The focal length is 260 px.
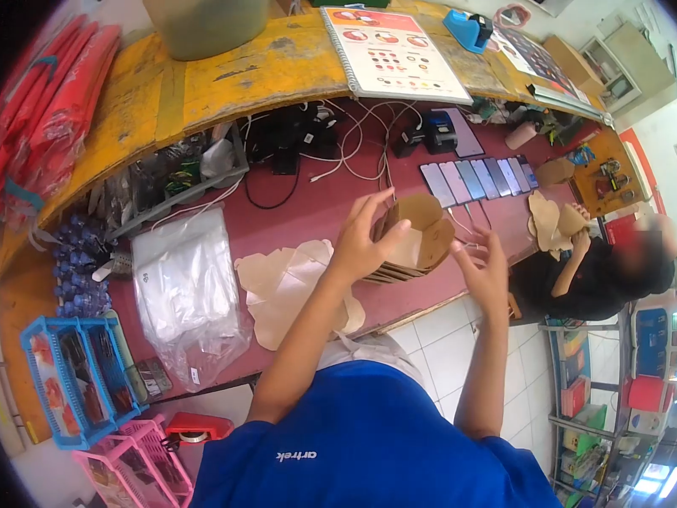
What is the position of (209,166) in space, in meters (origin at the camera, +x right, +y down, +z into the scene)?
(-0.360, -0.244, 0.634)

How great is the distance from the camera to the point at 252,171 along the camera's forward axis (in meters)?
0.720

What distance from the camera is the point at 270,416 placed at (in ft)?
1.052

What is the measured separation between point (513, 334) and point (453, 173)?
146.9 cm

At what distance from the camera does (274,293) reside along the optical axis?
0.634m

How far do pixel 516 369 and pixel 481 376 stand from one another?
180.7cm

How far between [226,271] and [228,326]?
0.144m

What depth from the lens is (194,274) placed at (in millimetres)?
606

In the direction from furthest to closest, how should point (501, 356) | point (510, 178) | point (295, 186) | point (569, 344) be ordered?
point (569, 344)
point (510, 178)
point (295, 186)
point (501, 356)

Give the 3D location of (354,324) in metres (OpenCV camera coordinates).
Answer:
(0.040, 0.180, 0.653)

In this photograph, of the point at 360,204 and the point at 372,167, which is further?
the point at 372,167

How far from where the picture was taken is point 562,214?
26.98 inches

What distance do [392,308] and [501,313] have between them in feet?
1.266

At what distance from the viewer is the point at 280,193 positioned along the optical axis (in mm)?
712

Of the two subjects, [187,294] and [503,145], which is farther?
[503,145]

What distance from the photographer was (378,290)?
0.683 m

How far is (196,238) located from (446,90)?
0.682 metres

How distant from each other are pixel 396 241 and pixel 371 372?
0.731ft

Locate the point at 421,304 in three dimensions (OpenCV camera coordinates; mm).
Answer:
(237, 146, 713)

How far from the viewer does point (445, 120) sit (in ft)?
2.588

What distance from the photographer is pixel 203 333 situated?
0.613 metres

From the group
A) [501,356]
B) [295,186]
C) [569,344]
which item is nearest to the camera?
[501,356]

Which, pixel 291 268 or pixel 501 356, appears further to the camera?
pixel 291 268
